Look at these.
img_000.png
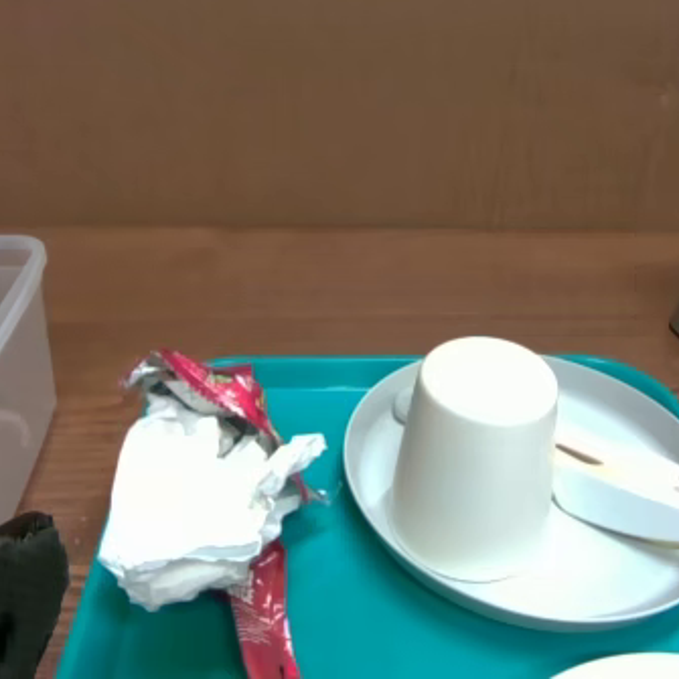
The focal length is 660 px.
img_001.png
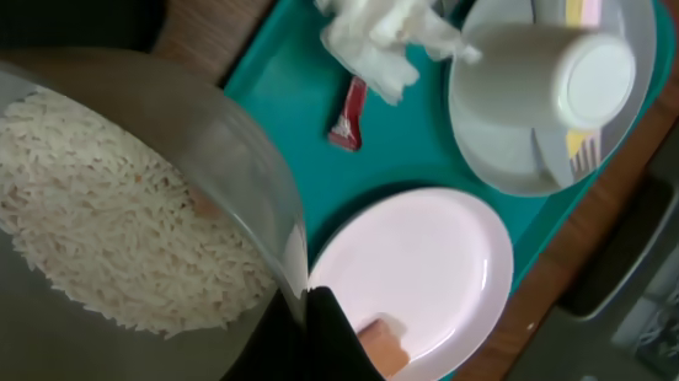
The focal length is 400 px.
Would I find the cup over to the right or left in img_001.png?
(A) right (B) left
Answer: A
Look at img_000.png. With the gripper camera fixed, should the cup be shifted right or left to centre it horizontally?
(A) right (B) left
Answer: B
